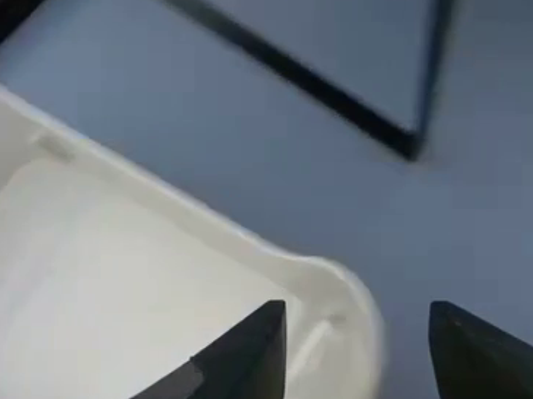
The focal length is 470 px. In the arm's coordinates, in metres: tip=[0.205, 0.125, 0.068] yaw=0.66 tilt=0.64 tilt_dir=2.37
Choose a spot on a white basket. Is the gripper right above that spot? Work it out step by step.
White basket: at (45, 275)
Going straight down, the gripper lands at: (363, 348)
Offset right in the image ≈ -0.137 m
Offset up in the image ≈ 0.031 m
Image right, in the arm's axes = (cos(yaw), sin(yaw)) = (cos(0.66), sin(0.66)) = (0.790, 0.613)
Image up, in the arm's axes = (-sin(yaw), cos(yaw)) = (-0.613, 0.790)
Move = offset right × image right + offset up × image up = -0.137 × (0.790, 0.613) + 0.031 × (-0.613, 0.790) = (-0.127, -0.059) m
New position = tip + move = (0.205, 0.125) + (-0.127, -0.059) = (0.078, 0.066) m
Distance to move = √((-0.127)² + (-0.059)²) = 0.140 m
Lined up (within 0.02 m)? 0.140 ≥ 0.02, so no
